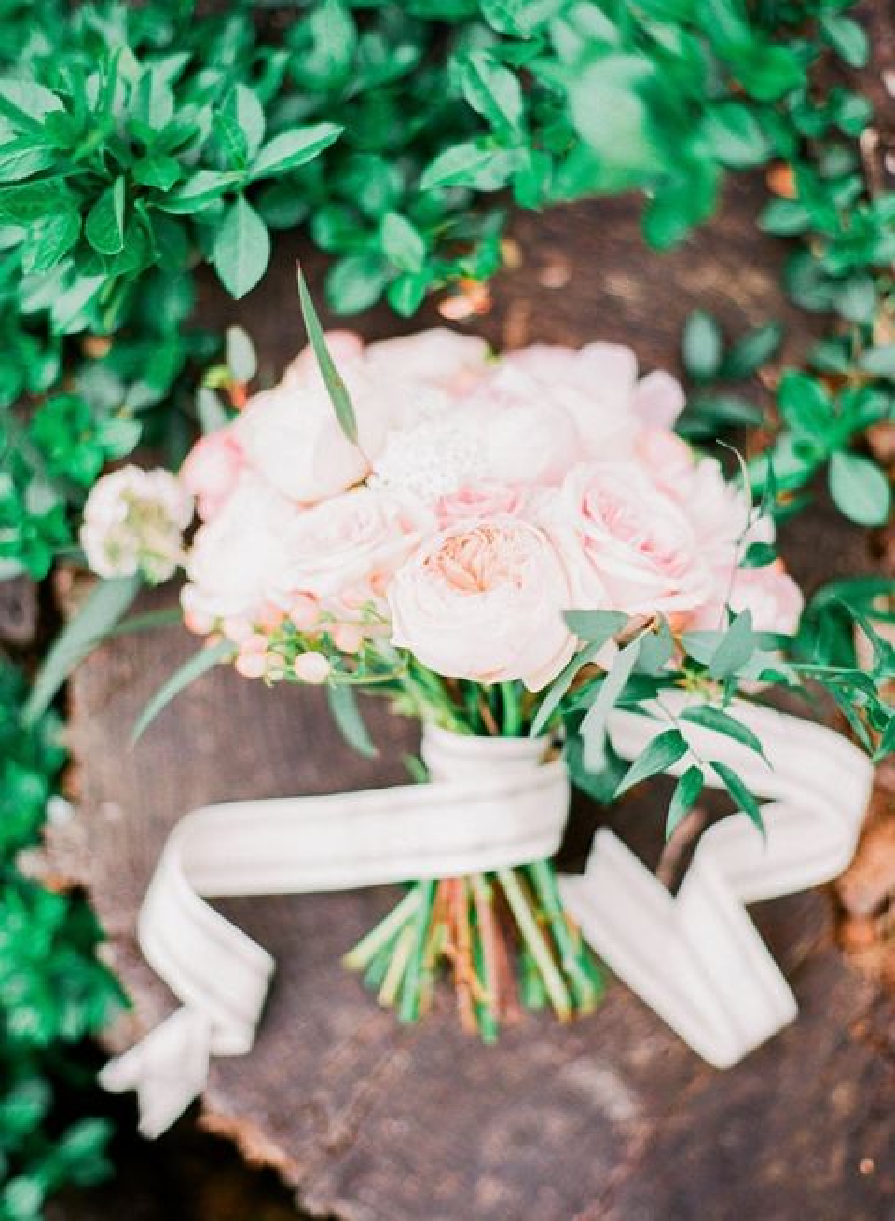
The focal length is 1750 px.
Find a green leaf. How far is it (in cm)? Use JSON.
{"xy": [327, 364], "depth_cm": 71.1}
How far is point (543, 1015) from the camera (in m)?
0.903
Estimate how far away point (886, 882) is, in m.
0.918
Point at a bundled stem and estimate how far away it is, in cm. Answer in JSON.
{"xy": [481, 949], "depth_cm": 88.3}
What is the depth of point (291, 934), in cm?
92.2
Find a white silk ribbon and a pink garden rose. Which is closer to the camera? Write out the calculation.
White silk ribbon: pixel (498, 834), depth ≈ 83.9 cm
Pink garden rose: pixel (485, 604), depth ≈ 70.5 cm
Comparison: 70.5 < 83.9
Answer: pink garden rose
